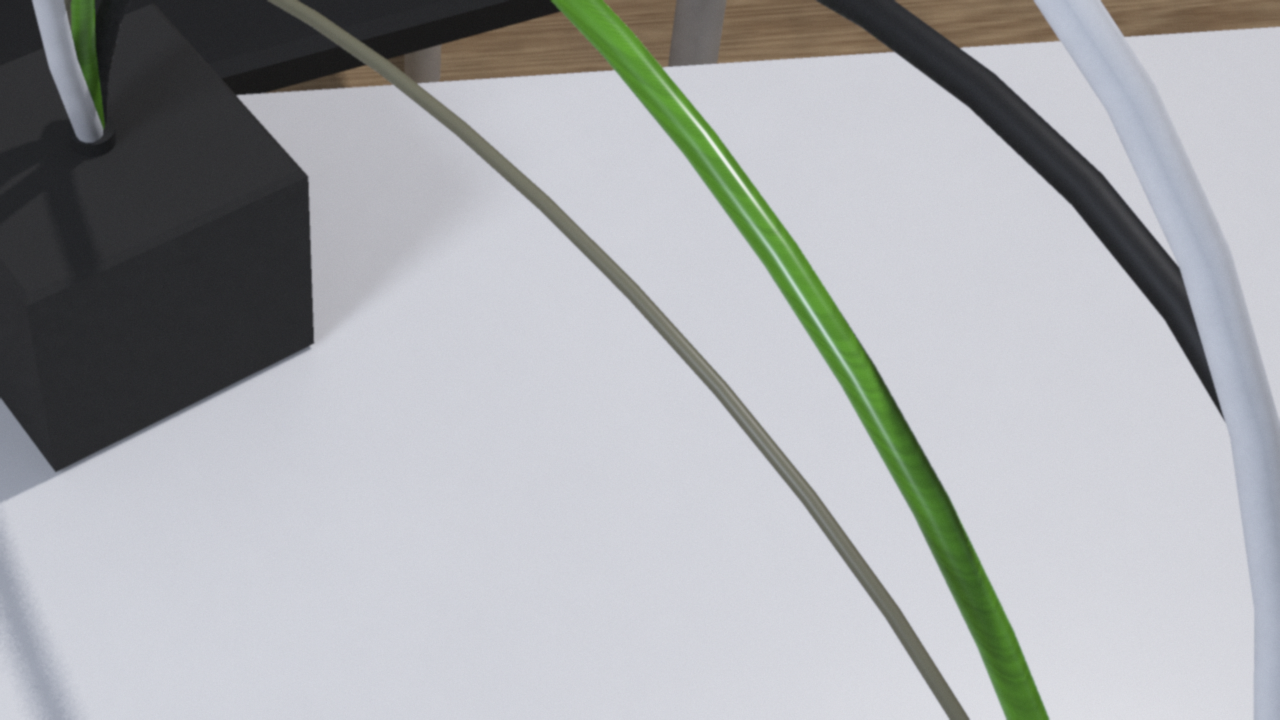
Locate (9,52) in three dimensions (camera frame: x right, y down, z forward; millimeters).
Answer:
(-310, -151, 1154)

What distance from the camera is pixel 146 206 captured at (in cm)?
65.9

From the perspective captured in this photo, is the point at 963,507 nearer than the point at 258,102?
Yes

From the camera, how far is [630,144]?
0.802 meters

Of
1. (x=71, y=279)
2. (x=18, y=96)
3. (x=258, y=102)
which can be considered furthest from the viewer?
(x=258, y=102)

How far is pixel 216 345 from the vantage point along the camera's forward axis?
70.0cm

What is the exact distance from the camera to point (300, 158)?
0.785 m

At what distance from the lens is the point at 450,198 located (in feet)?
2.555

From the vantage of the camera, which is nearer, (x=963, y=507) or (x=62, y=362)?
(x=62, y=362)

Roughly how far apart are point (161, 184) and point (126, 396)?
0.067m

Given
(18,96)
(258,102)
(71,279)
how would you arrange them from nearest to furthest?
(71,279), (18,96), (258,102)

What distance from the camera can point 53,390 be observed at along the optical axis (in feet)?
2.185

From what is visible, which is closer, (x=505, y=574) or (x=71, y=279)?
(x=71, y=279)

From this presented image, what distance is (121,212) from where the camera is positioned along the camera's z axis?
0.657 m

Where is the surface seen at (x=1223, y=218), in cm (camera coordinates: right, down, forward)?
(20.0, -4.8, 80.4)

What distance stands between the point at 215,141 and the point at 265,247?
0.034 m

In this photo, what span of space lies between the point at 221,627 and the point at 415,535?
0.063m

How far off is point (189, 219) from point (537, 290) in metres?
0.137

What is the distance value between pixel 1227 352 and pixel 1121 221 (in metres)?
0.064

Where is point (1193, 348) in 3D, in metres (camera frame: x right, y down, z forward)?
(0.093, -0.002, 0.392)

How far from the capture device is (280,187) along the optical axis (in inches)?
26.38

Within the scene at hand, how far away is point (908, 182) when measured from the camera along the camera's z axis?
802mm

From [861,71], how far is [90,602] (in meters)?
0.336
